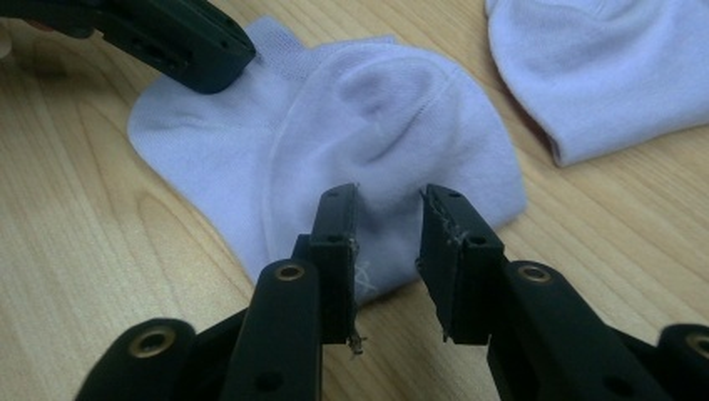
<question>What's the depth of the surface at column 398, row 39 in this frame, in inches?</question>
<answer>Estimated at 6.0in.</answer>
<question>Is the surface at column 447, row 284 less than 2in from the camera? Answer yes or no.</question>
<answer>no</answer>
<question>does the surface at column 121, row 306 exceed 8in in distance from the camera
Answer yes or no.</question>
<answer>no</answer>
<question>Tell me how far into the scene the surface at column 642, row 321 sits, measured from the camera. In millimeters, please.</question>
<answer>The surface at column 642, row 321 sits about 109mm away.</answer>
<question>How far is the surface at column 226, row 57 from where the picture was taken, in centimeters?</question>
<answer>Approximately 11.6cm.</answer>
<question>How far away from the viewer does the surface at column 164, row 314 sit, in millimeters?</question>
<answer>Its depth is about 105mm.</answer>
